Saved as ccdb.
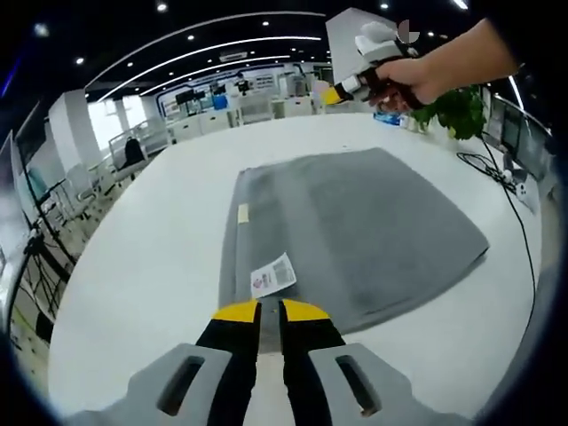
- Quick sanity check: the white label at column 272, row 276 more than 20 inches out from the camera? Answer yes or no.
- No.
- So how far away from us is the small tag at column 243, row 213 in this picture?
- 11.0 inches.
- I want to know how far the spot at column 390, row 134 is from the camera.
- 22.8 inches.
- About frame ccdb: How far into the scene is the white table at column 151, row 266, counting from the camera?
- 8.3 inches.
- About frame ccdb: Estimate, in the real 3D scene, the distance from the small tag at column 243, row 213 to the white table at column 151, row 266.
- 6.3 inches.
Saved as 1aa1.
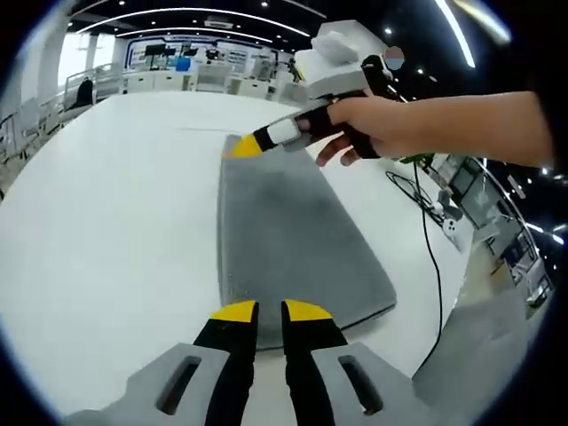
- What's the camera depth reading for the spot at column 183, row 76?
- 65.6 inches.
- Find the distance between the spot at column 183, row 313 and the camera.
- 5.0 inches.
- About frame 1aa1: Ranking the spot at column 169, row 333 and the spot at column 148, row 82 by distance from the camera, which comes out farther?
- The spot at column 148, row 82.
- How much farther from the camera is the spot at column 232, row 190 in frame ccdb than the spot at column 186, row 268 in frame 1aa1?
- 7.2 inches.
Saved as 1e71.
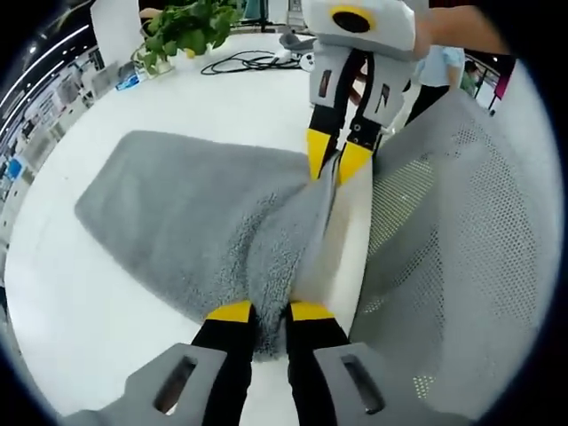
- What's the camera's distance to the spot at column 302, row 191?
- 6.5 inches.
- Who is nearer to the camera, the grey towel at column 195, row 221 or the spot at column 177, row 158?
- The grey towel at column 195, row 221.
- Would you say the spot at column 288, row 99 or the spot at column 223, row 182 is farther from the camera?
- The spot at column 288, row 99.
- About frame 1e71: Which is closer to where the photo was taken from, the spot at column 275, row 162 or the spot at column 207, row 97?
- The spot at column 275, row 162.
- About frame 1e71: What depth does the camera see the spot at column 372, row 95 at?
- 4.5 inches.
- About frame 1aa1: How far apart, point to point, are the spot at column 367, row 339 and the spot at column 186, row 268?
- 7.8 inches.
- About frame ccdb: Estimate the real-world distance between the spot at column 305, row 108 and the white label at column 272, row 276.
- 107.6 inches.
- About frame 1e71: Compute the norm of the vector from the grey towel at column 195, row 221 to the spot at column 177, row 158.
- 4.2 inches.
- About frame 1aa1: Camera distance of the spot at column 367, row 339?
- 6.0 inches.
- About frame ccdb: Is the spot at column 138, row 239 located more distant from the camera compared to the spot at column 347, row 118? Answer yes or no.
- No.
